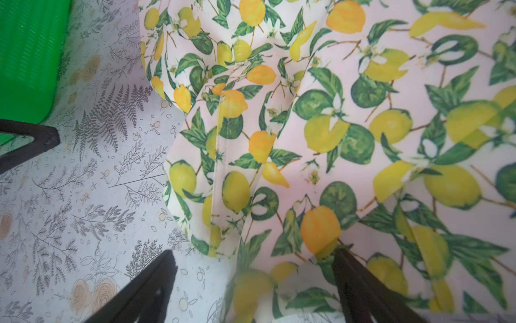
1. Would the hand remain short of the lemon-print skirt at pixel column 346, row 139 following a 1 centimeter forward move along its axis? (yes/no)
Yes.
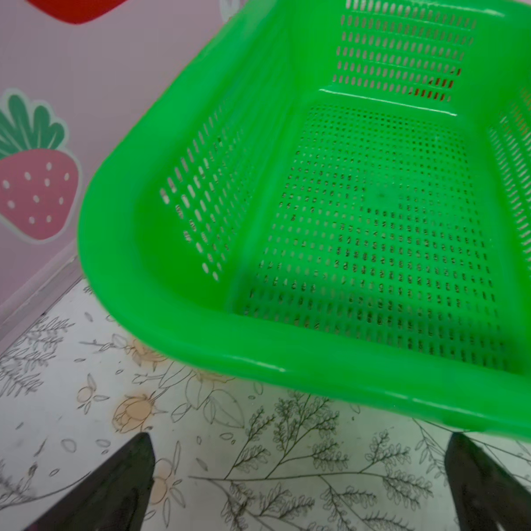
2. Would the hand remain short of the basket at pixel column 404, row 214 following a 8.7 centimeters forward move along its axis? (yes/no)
Yes.
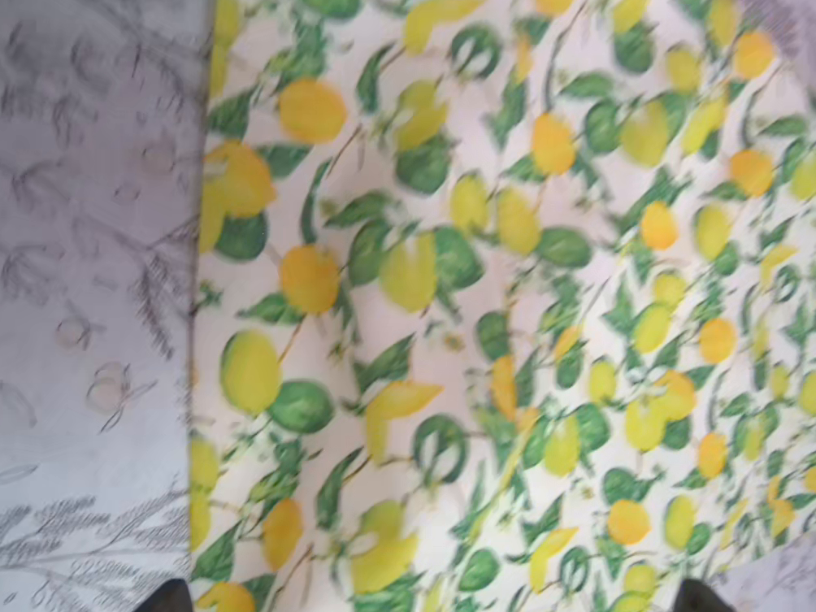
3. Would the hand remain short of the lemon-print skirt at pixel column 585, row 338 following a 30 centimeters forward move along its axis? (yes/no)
No.
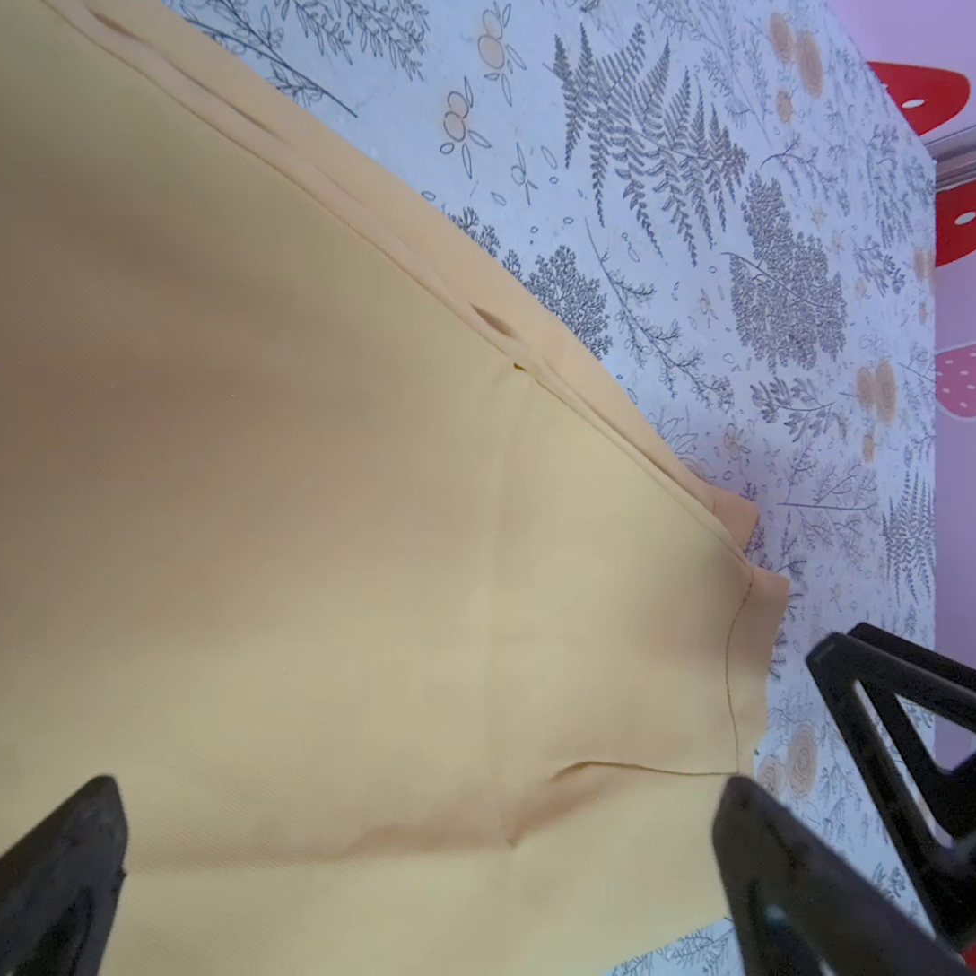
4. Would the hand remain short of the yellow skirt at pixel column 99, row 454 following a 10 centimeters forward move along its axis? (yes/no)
No.
